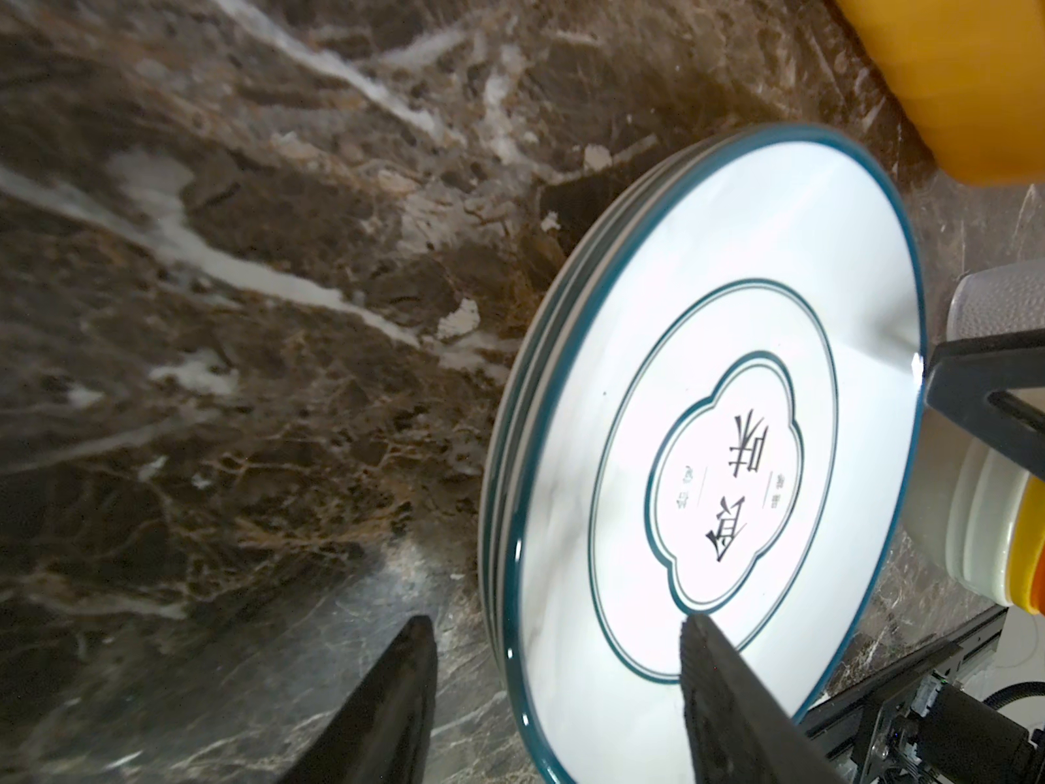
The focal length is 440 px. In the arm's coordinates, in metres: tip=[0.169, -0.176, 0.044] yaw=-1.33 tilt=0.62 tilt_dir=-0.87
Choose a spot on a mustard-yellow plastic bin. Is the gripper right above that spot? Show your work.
Mustard-yellow plastic bin: at (1038, 91)
Spot straight below the gripper: (535, 627)
Gap right in the picture: about 0.191 m
Gap up in the picture: about 0.134 m
Picture right, in the arm's axes = (cos(yaw), sin(yaw)) = (cos(-1.33), sin(-1.33)) = (0.238, -0.971)
Picture up, in the arm's axes = (-sin(yaw), cos(yaw)) = (0.971, 0.238)
Move = gap right * picture right + gap up * picture up = 0.191 * (0.238, -0.971) + 0.134 * (0.971, 0.238) = (0.176, -0.154) m
Target = tip + move = (0.169, -0.176) + (0.176, -0.154) = (0.345, -0.330) m
Distance to move = sqrt(0.176^2 + (-0.154)^2) = 0.234 m
Lined up (within 0.02 m)? 0.234 >= 0.02, so no
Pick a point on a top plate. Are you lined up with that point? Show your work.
Top plate: at (716, 445)
Spot straight below the gripper: (535, 627)
Gap right in the picture: about 0.079 m
Gap up in the picture: about 0.023 m
Picture right, in the arm's axes = (cos(yaw), sin(yaw)) = (cos(-1.33), sin(-1.33)) = (0.238, -0.971)
Picture up, in the arm's axes = (-sin(yaw), cos(yaw)) = (0.971, 0.238)
Move = gap right * picture right + gap up * picture up = 0.079 * (0.238, -0.971) + 0.023 * (0.971, 0.238) = (0.041, -0.071) m
Target = tip + move = (0.169, -0.176) + (0.041, -0.071) = (0.210, -0.247) m
Distance to move = sqrt(0.041^2 + (-0.071)^2) = 0.082 m
Lined up (within 0.02 m)? 0.082 >= 0.02, so no
